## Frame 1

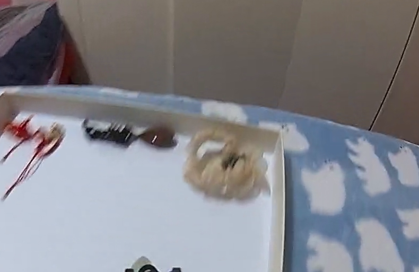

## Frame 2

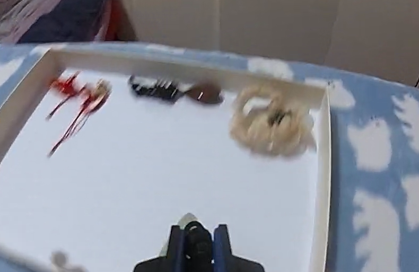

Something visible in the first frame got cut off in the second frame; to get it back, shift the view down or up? up
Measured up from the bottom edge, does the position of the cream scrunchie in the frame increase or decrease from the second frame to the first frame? decrease
